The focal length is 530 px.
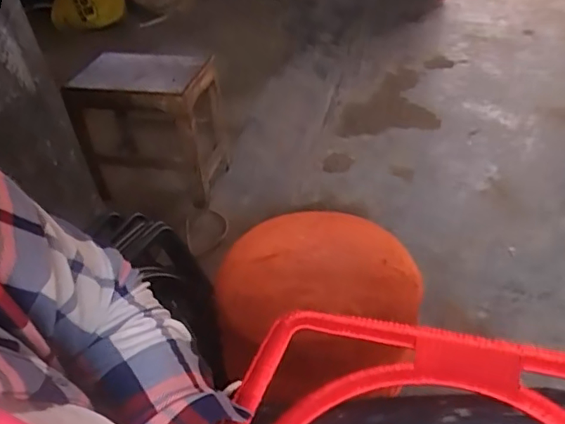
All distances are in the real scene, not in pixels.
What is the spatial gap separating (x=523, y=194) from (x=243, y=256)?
804mm

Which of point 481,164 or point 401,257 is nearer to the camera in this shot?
point 401,257

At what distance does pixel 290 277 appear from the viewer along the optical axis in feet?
2.55

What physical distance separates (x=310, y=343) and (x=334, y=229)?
20.8 centimetres

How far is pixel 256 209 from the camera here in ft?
4.25

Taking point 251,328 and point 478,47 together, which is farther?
point 478,47

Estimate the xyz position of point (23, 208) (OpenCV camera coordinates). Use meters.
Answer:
(-0.148, -0.002, 0.303)

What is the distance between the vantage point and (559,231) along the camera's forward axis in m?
1.22

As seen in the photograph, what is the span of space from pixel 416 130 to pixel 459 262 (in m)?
0.52

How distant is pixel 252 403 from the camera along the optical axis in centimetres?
41.9

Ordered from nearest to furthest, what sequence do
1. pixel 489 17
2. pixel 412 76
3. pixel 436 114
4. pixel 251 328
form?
pixel 251 328
pixel 436 114
pixel 412 76
pixel 489 17

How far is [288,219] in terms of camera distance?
2.821 ft

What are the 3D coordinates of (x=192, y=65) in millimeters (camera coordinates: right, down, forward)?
(-205, -332, 1203)

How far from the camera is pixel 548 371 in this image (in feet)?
1.32

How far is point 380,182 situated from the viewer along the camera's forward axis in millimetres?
1410

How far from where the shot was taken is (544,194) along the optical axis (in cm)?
129.4

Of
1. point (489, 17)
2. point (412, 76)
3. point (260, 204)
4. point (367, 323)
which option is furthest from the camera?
point (489, 17)

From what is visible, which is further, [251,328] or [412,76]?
[412,76]

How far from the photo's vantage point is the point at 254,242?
82.9 centimetres

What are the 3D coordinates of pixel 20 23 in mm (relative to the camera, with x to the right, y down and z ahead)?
(-328, -236, 665)

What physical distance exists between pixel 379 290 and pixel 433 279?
1.507ft

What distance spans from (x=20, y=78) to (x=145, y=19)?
1.91 m

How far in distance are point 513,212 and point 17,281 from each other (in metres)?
1.22
